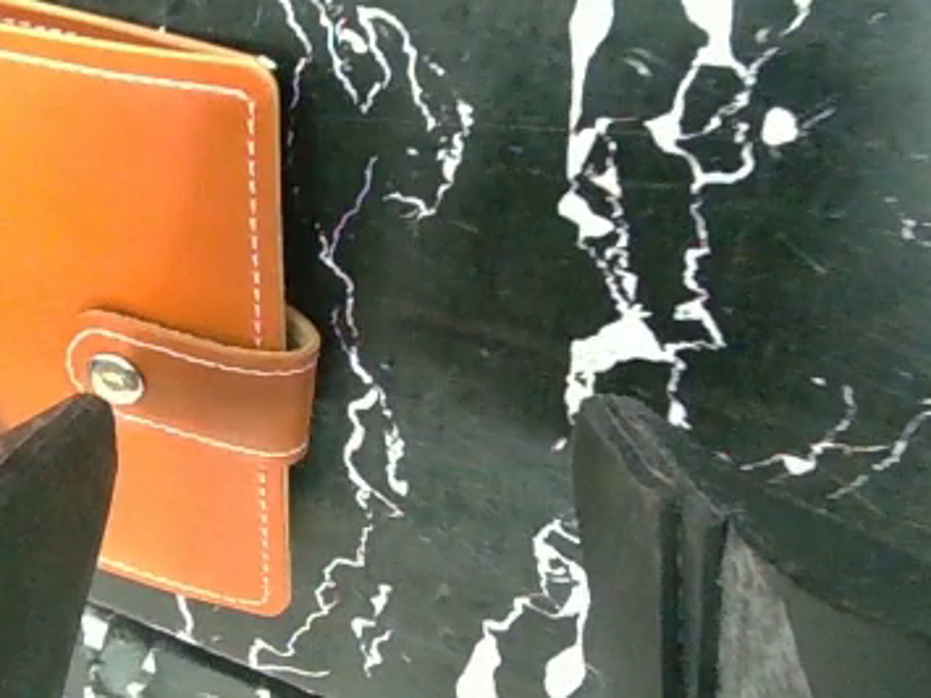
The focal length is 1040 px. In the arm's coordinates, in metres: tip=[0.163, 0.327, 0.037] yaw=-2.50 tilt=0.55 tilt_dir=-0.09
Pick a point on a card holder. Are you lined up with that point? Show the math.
Card holder: pixel (77, 164)
Where the gripper would land: (400, 342)
Gap right in the image: about -0.043 m
Gap up in the image: about 0.031 m
Image right, in the arm's axes = (cos(yaw), sin(yaw)) = (cos(-2.50), sin(-2.50)) = (-0.801, -0.598)
Image up, in the arm's axes = (-sin(yaw), cos(yaw)) = (0.598, -0.801)
Move = gap right * image right + gap up * image up = -0.043 * (-0.801, -0.598) + 0.031 * (0.598, -0.801) = (0.053, 0.001) m
New position = tip + move = (0.163, 0.327) + (0.053, 0.001) = (0.216, 0.328) m
Length of the move = sqrt(0.053^2 + 0.001^2) = 0.053 m
Lined up (within 0.02 m)? 0.053 >= 0.02, so no
